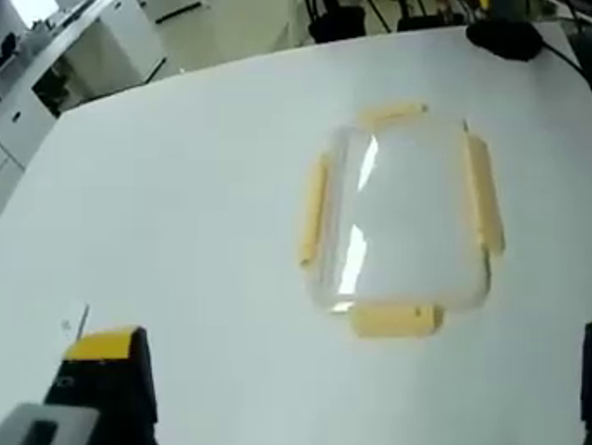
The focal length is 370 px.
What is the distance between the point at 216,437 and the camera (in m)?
0.265

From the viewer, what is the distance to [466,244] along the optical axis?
26.2cm

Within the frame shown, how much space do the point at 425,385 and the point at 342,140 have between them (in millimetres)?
254

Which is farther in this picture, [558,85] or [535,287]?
[558,85]

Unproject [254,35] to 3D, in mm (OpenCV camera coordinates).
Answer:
(-336, -1296, 2322)

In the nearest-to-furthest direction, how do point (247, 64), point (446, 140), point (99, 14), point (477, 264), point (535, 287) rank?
point (535, 287) → point (477, 264) → point (446, 140) → point (247, 64) → point (99, 14)

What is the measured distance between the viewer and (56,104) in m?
2.805

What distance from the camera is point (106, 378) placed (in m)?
0.081

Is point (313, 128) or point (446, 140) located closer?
point (446, 140)

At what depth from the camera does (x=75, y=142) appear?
0.709 m

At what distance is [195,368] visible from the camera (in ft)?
1.006

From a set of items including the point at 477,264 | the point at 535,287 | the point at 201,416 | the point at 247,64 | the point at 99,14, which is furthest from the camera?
the point at 99,14

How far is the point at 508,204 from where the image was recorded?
262 mm

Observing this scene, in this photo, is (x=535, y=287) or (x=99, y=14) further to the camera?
(x=99, y=14)

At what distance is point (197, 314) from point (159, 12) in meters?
4.253

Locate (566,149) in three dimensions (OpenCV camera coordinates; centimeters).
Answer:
(24.3, -5.9, 25.7)

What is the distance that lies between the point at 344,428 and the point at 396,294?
0.366 feet

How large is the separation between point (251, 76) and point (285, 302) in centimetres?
36.8

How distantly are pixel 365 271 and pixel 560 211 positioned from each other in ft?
0.556

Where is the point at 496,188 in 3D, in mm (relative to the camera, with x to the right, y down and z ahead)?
(168, -25, 274)

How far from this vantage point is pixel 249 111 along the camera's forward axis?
1.553ft

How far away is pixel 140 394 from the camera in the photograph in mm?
85

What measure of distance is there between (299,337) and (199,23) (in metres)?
3.452
